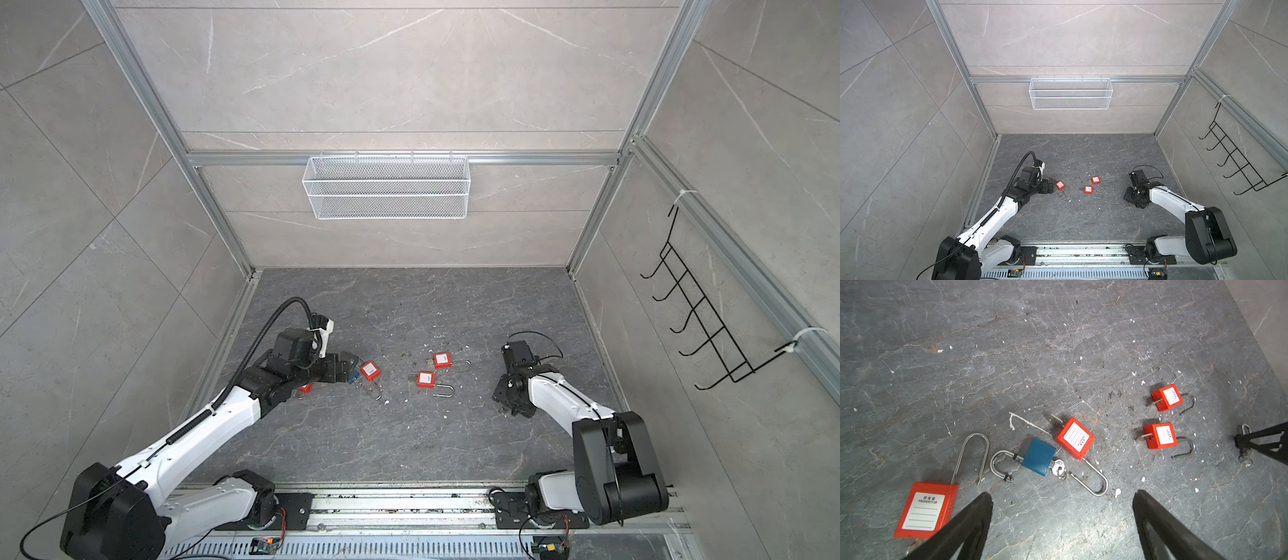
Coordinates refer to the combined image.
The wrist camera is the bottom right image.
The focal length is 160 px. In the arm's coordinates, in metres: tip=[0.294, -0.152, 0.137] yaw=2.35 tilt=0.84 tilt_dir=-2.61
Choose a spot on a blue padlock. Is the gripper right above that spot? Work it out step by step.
Blue padlock: pixel (1038, 458)
Where the gripper would land: (1037, 486)
Error right in the image ≈ -0.001 m
Error up in the image ≈ 0.032 m
Image right, in the arm's axes = (cos(yaw), sin(yaw)) = (cos(2.35), sin(2.35)) = (-0.703, 0.711)
Image up, in the arm's axes = (-sin(yaw), cos(yaw)) = (-0.711, -0.703)
Move = error right * image right + error up * image up = -0.001 * (-0.703, 0.711) + 0.032 * (-0.711, -0.703) = (-0.022, -0.023) m
Target = tip + move = (0.294, -0.152) + (-0.022, -0.023) = (0.272, -0.175) m
Length of the move = sqrt((-0.022)^2 + (-0.023)^2) = 0.032 m
Lined up (within 0.02 m)? 0.032 >= 0.02, so no
